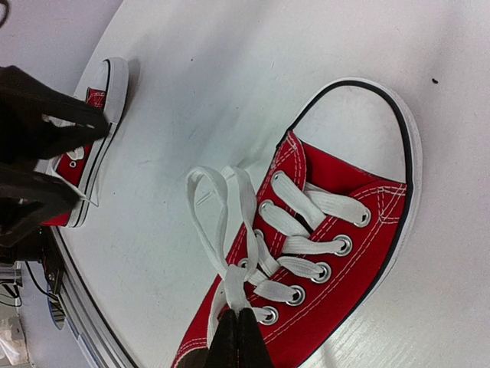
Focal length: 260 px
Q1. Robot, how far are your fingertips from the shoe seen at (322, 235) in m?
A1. 0.052 m

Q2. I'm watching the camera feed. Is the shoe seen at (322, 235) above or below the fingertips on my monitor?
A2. above

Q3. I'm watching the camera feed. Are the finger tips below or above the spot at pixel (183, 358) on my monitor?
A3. above

